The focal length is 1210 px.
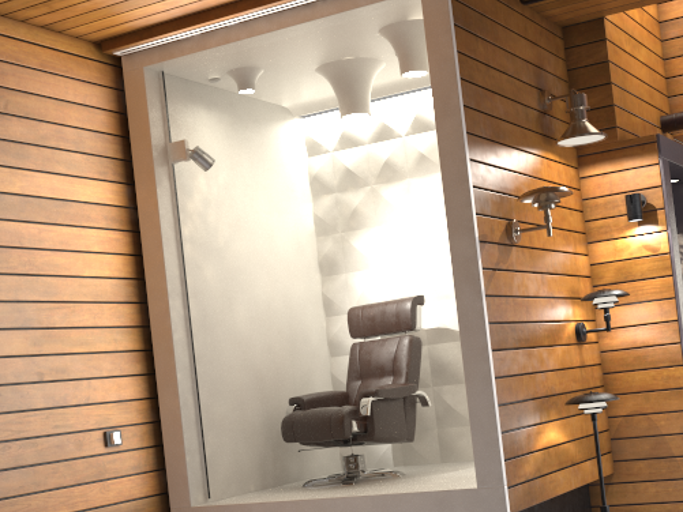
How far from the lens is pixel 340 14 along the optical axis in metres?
6.28

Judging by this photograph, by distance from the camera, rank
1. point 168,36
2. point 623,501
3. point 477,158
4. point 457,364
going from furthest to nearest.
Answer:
1. point 457,364
2. point 623,501
3. point 168,36
4. point 477,158

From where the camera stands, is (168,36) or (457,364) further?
(457,364)

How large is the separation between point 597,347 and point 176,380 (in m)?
2.52

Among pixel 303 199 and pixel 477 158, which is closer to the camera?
pixel 477 158

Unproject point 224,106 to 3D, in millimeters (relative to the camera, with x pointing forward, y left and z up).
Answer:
(7507, 709, 903)

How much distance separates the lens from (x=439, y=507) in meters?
5.86

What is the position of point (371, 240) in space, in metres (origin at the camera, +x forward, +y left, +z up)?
(8.02, -0.20, 0.10)

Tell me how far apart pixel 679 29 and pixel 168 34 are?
3826mm

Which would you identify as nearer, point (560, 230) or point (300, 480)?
point (560, 230)

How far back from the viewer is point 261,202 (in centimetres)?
770

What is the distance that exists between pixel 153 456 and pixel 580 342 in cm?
252

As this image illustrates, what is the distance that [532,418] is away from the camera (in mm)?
6135

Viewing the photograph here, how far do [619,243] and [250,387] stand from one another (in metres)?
2.39

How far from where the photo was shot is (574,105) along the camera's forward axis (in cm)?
682

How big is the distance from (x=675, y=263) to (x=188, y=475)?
309cm

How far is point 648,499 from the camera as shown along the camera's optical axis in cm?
707

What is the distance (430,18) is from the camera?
19.7 ft

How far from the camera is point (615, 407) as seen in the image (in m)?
7.19

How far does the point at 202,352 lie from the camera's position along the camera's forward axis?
22.7ft

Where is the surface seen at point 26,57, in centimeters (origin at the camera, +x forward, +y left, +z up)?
(634, 160, 100)

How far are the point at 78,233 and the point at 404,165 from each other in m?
2.36

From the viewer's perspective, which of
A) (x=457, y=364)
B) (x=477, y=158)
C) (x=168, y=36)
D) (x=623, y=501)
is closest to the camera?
(x=477, y=158)
